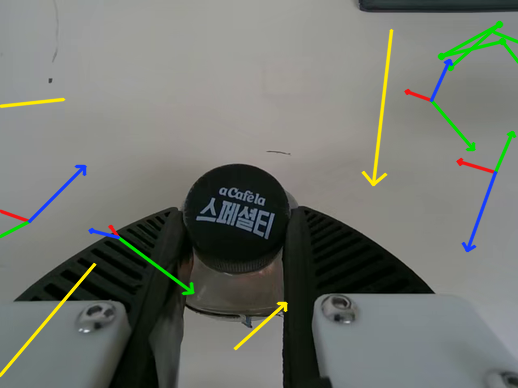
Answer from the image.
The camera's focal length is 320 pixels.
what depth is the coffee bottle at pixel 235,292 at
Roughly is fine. 13 cm, roughly.
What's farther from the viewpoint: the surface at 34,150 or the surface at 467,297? The surface at 34,150, I'd say.
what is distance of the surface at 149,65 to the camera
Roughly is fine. I'd say 34 cm.
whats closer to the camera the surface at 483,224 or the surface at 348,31 That's the surface at 483,224.
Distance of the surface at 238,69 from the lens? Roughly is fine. Looks like 35 cm.
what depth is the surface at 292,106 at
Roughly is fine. The camera is 33 cm from the surface at 292,106.
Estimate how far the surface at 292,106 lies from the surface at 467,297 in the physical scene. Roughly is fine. My estimate is 24 cm.
